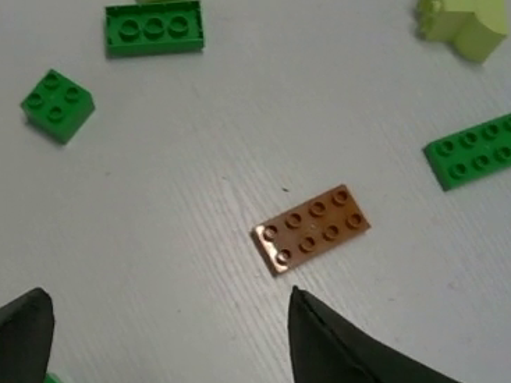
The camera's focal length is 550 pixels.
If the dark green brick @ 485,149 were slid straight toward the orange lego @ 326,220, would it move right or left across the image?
Left.

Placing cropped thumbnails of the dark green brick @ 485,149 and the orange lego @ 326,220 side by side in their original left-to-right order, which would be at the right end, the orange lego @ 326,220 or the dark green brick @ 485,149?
The dark green brick.

